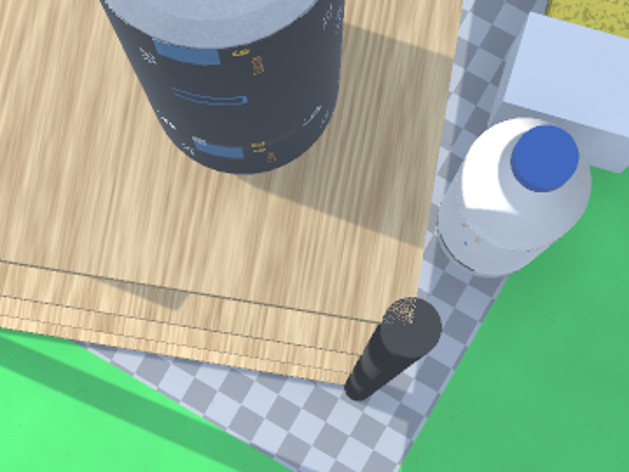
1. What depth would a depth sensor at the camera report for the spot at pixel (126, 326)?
27.0 inches
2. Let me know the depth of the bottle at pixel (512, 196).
26.8 inches
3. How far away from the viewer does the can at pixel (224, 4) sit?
10.1 inches
